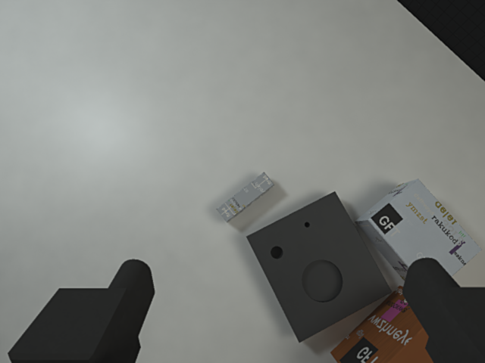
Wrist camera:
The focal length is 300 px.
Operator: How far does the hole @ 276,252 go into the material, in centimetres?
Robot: 1.2
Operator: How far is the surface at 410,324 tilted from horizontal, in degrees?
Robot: 90
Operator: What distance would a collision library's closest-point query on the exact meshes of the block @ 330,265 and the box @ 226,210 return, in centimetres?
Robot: 2.2
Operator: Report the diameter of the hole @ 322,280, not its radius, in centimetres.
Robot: 3.8
